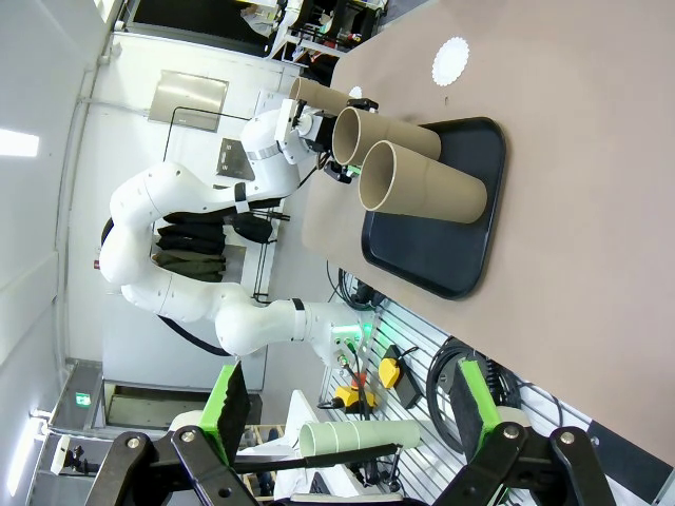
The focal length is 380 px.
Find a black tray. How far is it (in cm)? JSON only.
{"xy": [439, 255], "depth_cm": 57.0}
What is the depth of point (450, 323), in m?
0.531
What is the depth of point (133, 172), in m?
3.738
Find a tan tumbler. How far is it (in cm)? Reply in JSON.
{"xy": [402, 181], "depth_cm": 41.4}
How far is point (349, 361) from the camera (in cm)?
98.0
